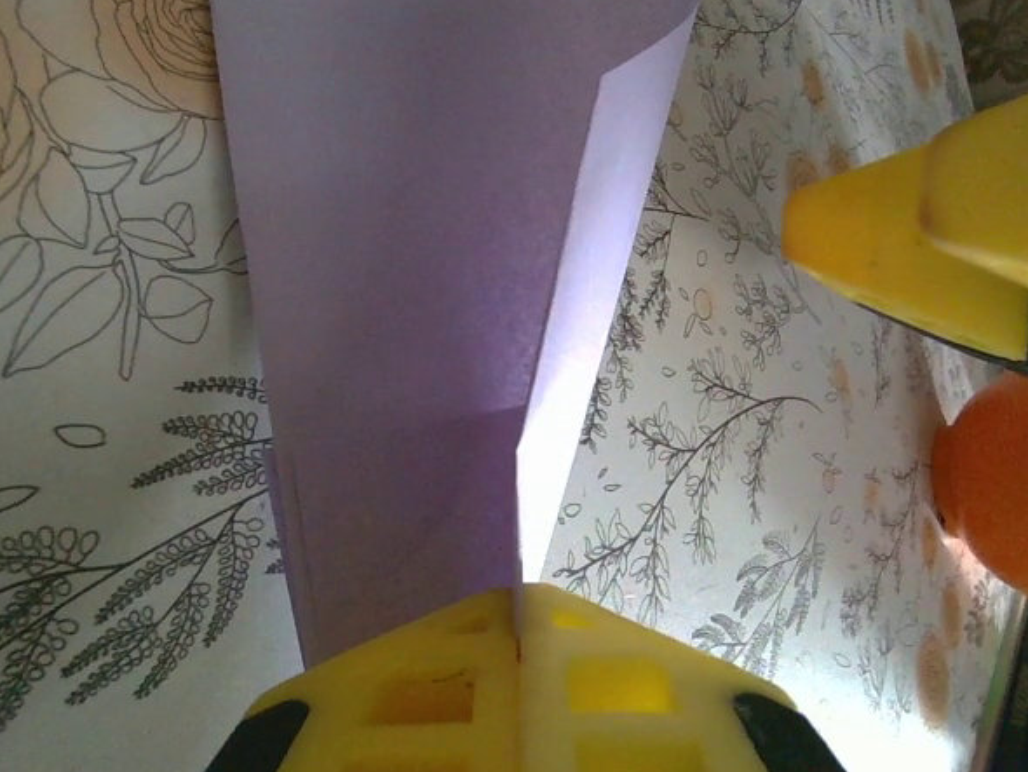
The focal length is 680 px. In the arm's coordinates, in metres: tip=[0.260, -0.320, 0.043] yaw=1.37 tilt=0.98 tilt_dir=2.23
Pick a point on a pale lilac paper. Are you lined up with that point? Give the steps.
Pale lilac paper: pixel (445, 117)
Where the gripper would land if lowered straight down: (409, 607)
Gap right in the picture ≈ -0.008 m (as if seen from straight overhead; perspective puts the point's pixel right of the landing spot)
Gap up in the picture ≈ 0.078 m
Picture right, in the arm's axes = (cos(yaw), sin(yaw)) = (cos(1.37), sin(1.37)) = (0.199, 0.980)
Picture up, in the arm's axes = (-sin(yaw), cos(yaw)) = (-0.980, 0.199)
Move = gap right · picture right + gap up · picture up = -0.008 · (0.199, 0.980) + 0.078 · (-0.980, 0.199) = (-0.078, 0.008) m
New position = tip + move = (0.260, -0.320) + (-0.078, 0.008) = (0.182, -0.312) m
Distance to move = √((-0.078)² + 0.008²) = 0.078 m
Lined up (within 0.02 m)? 0.078 ≥ 0.02, so no
